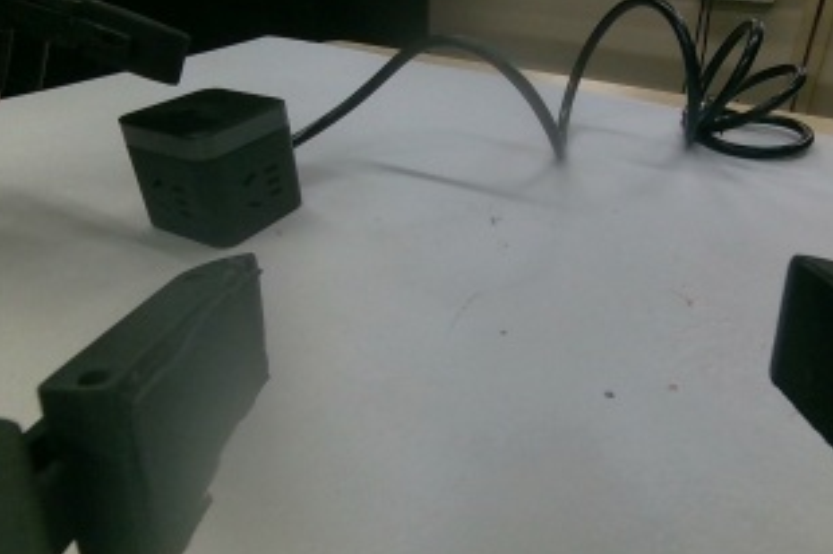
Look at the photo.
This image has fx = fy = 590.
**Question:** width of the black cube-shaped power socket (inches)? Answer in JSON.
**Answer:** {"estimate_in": 2.9}

